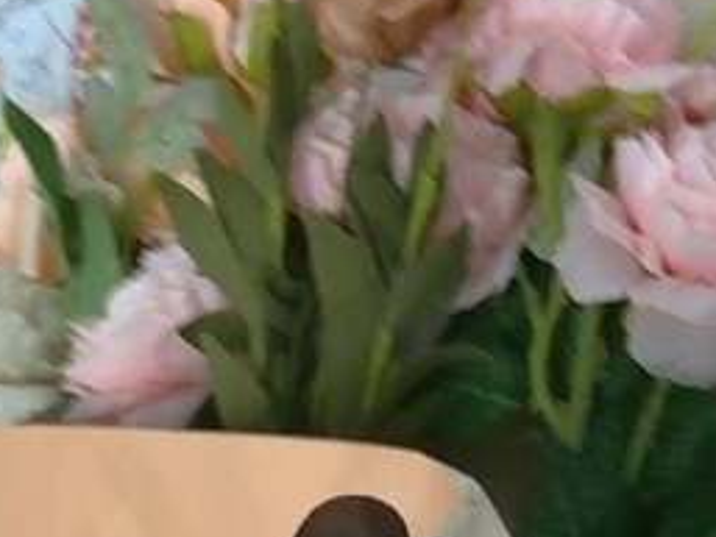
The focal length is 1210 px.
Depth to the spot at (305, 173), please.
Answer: 28.3 centimeters, roughly.
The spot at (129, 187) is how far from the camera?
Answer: About 32.4 centimeters from the camera.
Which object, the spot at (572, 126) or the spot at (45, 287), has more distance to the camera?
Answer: The farther one is the spot at (45, 287).
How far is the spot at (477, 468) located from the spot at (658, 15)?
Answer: About 11.0 centimeters.
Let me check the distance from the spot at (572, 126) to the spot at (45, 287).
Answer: About 15.3 centimeters apart.
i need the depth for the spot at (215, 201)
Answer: Approximately 29.0 centimeters.
